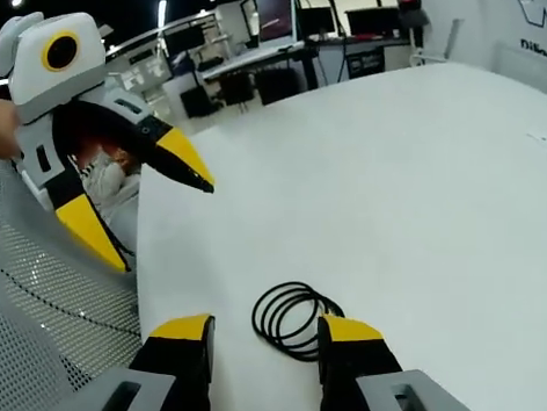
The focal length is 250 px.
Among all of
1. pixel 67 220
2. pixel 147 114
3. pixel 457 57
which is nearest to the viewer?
pixel 67 220

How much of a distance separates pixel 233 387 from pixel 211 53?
4.033 meters

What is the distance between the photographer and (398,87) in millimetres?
453

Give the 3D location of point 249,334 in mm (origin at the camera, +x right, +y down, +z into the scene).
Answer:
(-15, 83, 142)

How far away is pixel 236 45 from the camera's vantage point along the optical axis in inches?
137.87

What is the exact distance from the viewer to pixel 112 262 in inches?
3.86

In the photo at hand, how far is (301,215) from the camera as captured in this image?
21.8cm

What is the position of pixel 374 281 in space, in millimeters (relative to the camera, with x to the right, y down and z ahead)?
(69, 52, 151)

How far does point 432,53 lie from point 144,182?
94.64 inches

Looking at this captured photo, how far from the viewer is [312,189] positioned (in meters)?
0.243

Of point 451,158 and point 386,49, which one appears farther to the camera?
point 386,49

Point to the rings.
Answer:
[292, 318]

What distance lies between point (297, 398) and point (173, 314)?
0.109 meters

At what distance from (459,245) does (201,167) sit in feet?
0.649

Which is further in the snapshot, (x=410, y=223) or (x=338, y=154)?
(x=338, y=154)

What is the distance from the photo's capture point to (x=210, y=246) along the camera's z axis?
0.213 meters

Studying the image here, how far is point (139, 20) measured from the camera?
2.897m

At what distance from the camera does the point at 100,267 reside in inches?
7.53
